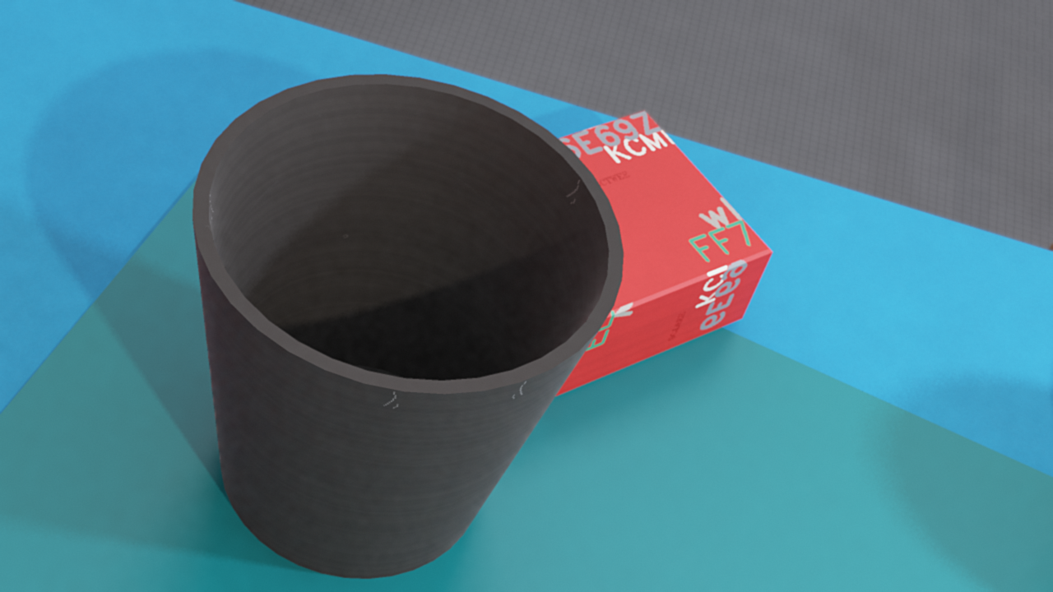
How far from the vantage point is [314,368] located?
32.1 centimetres

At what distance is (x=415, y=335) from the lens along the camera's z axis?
1.355ft

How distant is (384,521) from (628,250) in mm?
102

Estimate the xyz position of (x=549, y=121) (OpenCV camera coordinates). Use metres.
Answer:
(0.006, -0.047, 0.497)

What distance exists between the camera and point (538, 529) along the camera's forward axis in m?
0.41

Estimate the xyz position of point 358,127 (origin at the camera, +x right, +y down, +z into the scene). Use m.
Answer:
(-0.035, -0.035, 0.378)

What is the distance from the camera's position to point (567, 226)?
0.37 metres

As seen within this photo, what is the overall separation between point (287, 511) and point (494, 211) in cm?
7.6

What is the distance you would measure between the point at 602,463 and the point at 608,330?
0.03 m

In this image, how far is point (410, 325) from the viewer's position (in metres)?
0.41

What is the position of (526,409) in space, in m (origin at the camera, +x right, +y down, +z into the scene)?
(0.000, 0.021, 0.343)

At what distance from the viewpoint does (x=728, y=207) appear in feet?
1.47

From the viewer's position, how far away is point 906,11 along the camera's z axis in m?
1.89

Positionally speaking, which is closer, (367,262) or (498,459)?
(498,459)

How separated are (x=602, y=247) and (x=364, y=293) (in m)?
0.07

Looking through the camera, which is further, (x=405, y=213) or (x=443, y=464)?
(x=405, y=213)

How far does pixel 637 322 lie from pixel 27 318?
0.14m

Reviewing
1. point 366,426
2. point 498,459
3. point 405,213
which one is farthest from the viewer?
point 405,213

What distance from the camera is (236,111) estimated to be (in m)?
0.47

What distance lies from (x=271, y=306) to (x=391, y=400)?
80 millimetres

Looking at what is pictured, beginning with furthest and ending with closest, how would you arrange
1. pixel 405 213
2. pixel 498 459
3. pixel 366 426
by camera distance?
pixel 405 213 > pixel 498 459 > pixel 366 426

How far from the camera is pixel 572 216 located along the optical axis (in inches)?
14.58
